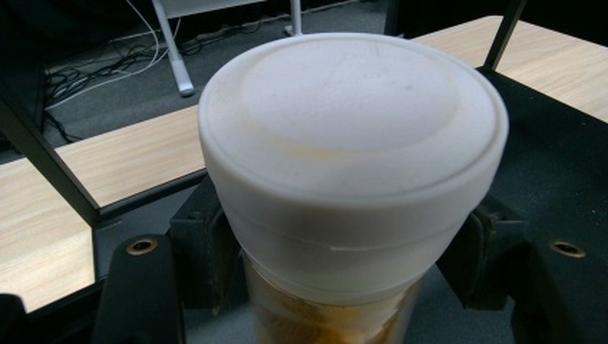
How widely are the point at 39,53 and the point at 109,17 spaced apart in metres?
0.387

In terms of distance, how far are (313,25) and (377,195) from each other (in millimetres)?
2407

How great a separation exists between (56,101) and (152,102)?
499 mm

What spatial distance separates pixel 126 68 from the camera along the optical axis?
5.729ft

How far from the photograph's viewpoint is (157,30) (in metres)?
1.710

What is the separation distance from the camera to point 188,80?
153.7 cm

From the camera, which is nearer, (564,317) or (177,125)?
(564,317)

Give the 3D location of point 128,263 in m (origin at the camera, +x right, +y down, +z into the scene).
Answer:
(-0.036, 0.018, 0.063)

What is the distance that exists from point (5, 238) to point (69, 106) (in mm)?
1573

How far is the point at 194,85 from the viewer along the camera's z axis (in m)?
1.578

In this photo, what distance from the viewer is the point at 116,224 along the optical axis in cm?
22.8

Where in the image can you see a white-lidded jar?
(352, 144)

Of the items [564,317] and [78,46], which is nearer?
[564,317]

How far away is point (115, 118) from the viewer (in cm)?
140.6

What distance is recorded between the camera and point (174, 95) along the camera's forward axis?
1.537 m

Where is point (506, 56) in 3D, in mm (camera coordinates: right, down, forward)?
(276, -158, 420)

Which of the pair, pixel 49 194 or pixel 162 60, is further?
pixel 162 60

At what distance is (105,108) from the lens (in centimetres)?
146.7
